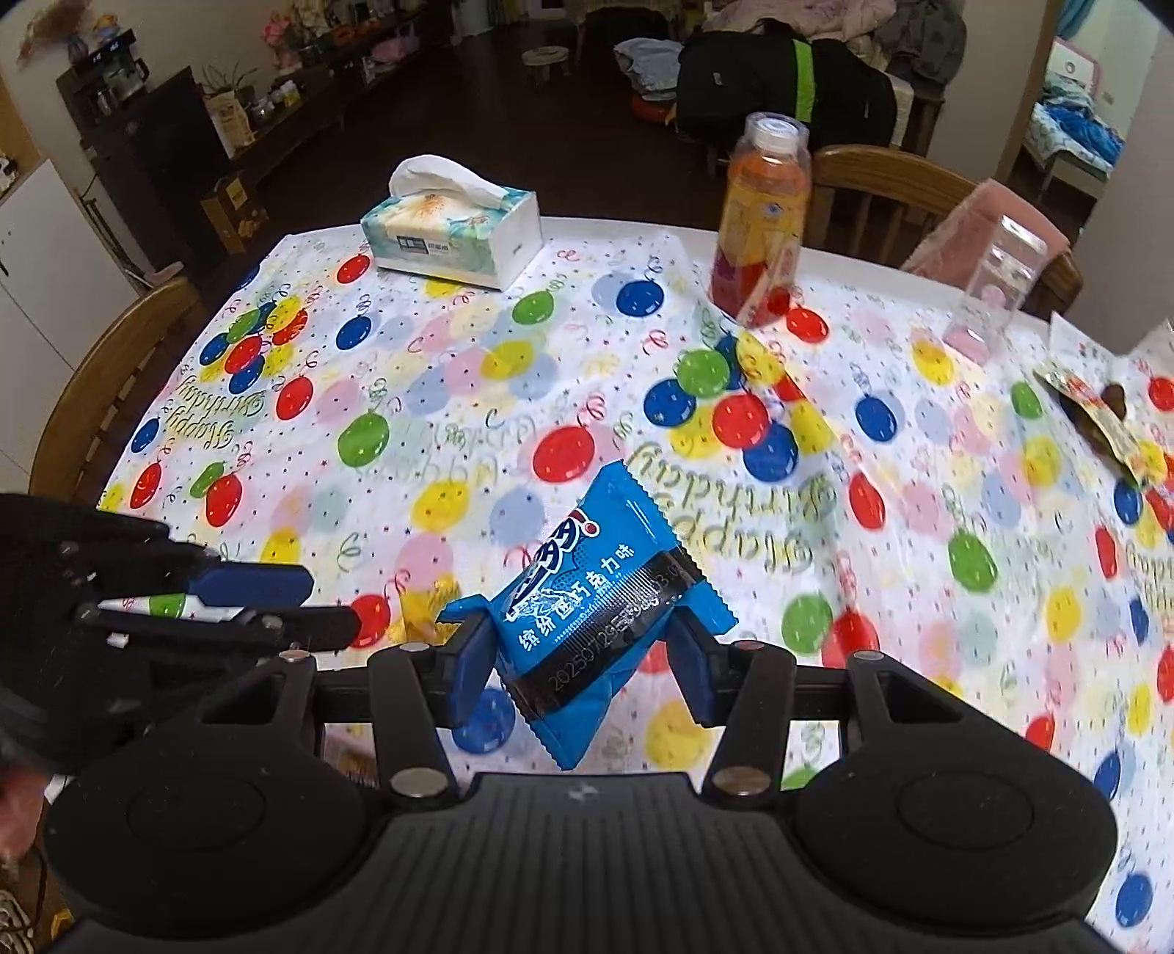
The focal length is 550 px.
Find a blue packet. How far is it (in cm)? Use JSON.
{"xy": [580, 617], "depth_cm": 13.6}
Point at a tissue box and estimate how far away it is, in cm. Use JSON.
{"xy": [425, 233], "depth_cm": 45.0}
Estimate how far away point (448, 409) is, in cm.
42.7
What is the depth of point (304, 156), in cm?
225.2
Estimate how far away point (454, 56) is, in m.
2.900
